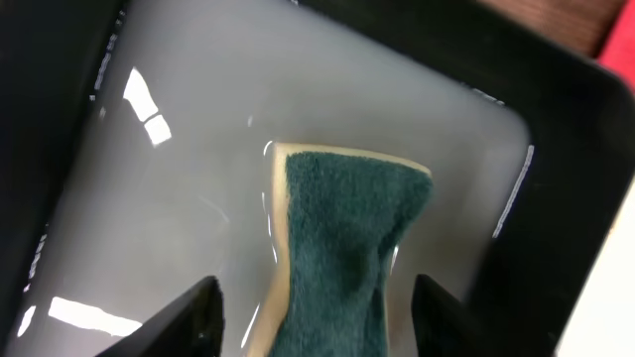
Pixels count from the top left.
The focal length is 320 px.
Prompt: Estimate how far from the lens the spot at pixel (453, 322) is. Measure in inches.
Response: about 2.6 inches

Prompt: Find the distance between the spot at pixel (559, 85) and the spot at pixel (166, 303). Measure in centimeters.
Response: about 16.7 centimeters

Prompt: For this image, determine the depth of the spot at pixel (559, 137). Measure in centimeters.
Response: about 12.6 centimeters

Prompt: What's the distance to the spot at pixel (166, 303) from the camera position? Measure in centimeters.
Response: about 12.8 centimeters

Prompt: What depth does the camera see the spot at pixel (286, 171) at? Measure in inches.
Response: about 4.1 inches

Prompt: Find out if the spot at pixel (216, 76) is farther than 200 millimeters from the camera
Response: no

